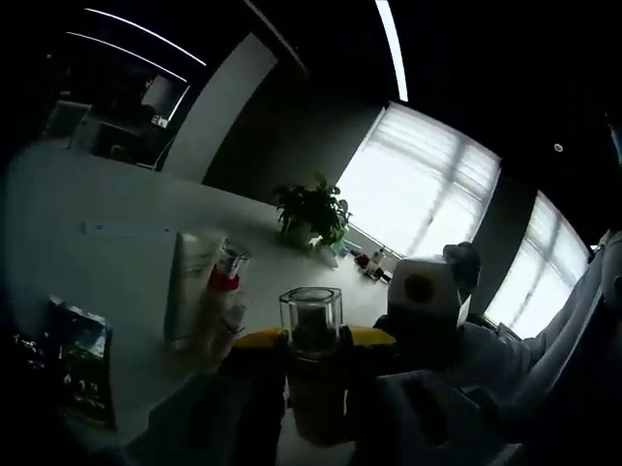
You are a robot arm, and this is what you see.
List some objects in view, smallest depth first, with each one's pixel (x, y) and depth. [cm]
clear bottle with red band: [222, 313], 21.7 cm
green potted plant: [306, 215], 92.2 cm

